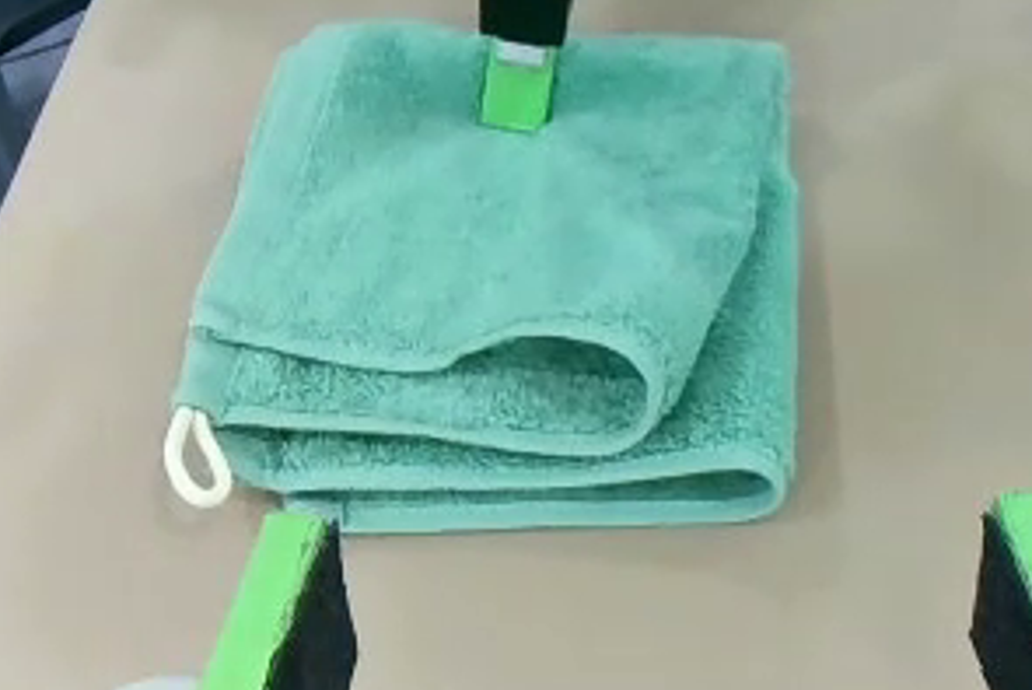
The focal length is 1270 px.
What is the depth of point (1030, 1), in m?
0.492
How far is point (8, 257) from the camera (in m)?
0.425
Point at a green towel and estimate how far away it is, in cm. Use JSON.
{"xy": [467, 327], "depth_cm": 37.1}
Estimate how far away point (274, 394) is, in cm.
37.4
